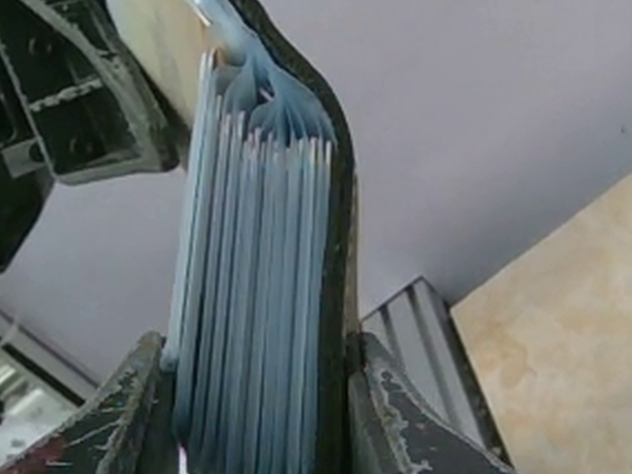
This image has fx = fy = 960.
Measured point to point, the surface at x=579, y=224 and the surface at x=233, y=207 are 66 cm apart.
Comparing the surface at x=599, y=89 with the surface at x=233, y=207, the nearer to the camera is the surface at x=233, y=207.
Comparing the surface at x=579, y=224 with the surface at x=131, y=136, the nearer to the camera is the surface at x=131, y=136.
